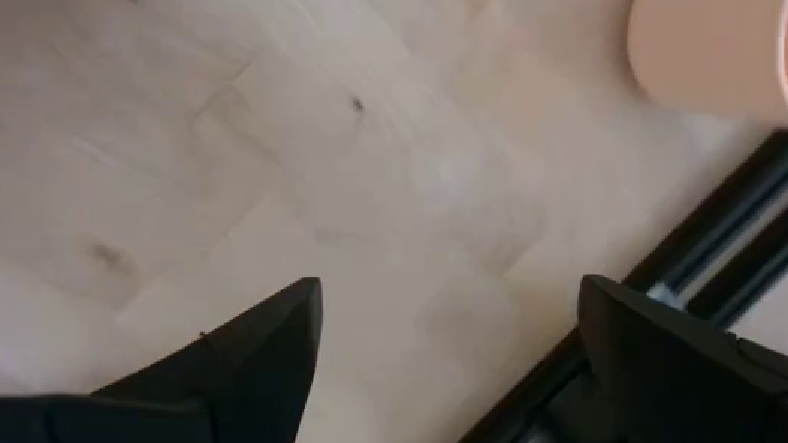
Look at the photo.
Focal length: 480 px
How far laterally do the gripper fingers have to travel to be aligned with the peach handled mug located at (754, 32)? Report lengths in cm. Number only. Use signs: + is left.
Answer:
-11.6
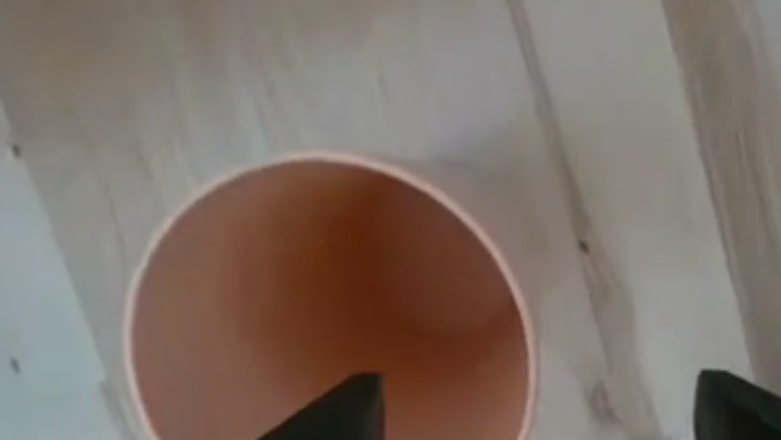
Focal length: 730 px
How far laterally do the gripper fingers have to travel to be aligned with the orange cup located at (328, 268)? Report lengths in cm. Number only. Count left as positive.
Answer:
+5.4
